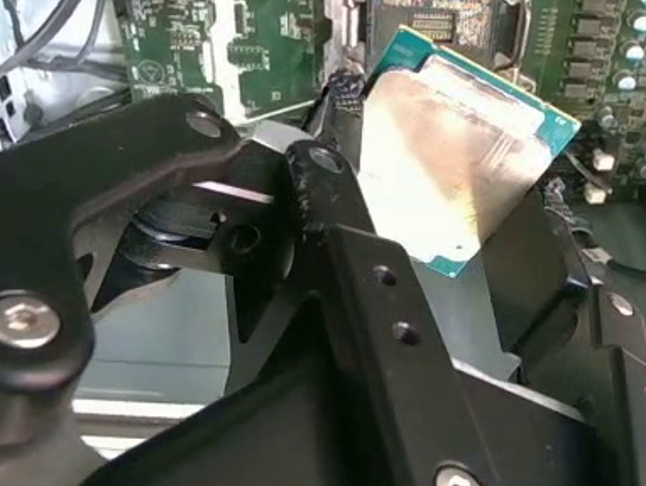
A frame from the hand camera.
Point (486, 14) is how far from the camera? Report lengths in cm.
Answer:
Approximately 28.3 cm.
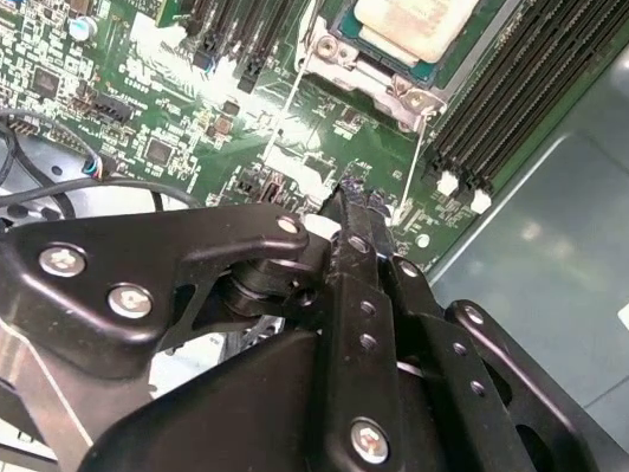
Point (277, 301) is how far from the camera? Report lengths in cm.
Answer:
Approximately 11.1 cm.
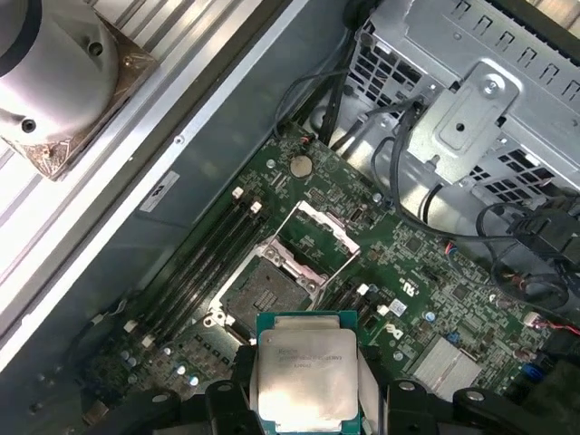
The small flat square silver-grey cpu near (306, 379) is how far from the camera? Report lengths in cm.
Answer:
Approximately 15.3 cm.
